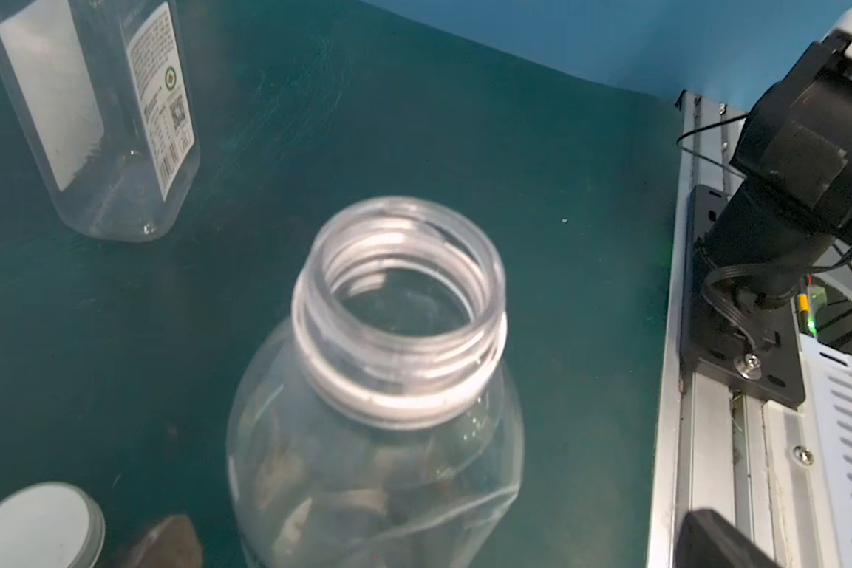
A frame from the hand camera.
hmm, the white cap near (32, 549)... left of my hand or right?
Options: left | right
left
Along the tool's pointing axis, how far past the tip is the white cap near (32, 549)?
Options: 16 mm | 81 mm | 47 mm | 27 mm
47 mm
